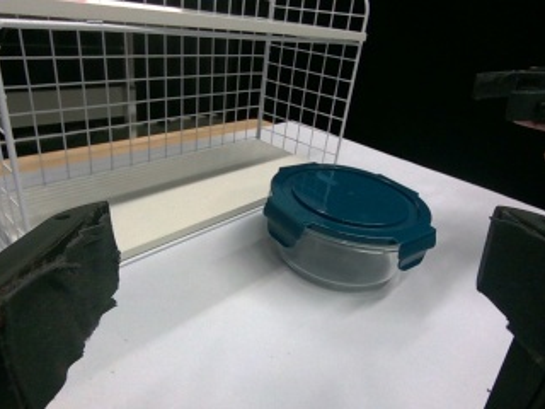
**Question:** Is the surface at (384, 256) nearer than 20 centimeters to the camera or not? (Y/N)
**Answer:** N

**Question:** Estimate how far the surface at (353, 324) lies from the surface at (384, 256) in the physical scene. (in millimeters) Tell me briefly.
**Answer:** Going straight from the surface at (384, 256) to the surface at (353, 324) covers 59 millimeters.

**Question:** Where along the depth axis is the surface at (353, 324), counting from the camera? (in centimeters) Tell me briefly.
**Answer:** The z-distance from the camera to the surface at (353, 324) is 29.2 centimeters.

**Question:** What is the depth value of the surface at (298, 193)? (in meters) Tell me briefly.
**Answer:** From where the picture was taken, the surface at (298, 193) is about 0.326 meters away.

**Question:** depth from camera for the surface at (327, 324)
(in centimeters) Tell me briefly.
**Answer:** From the lens, the surface at (327, 324) is about 28.9 centimeters away.

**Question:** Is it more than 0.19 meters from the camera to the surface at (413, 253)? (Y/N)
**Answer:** Y

